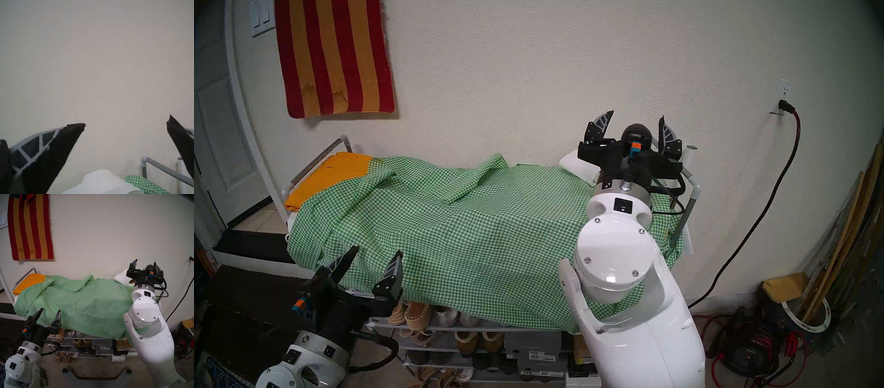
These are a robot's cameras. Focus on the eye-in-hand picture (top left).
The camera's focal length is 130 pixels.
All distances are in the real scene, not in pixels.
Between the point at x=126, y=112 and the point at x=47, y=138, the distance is 0.362 m.
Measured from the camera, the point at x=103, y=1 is 0.467 m away.
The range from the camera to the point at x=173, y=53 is 0.493 m.
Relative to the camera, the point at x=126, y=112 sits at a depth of 0.424 m.
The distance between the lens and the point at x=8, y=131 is 0.363 m.
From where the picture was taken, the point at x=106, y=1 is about 0.469 m away.
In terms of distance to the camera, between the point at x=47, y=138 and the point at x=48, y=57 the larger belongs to the point at x=48, y=57.
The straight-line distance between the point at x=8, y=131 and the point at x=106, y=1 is 0.542 m.
